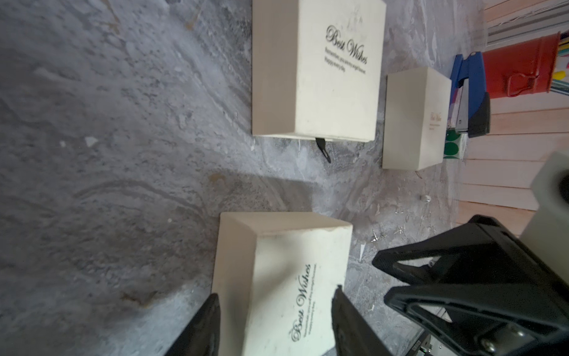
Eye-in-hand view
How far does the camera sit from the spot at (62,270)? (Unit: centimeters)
7.1 centimeters
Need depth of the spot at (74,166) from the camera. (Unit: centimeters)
7.1 centimeters
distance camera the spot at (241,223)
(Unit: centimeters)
9.5 centimeters
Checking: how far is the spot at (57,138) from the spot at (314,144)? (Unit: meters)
0.133 meters
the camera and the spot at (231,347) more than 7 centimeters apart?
yes
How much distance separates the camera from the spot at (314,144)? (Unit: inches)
6.1 inches
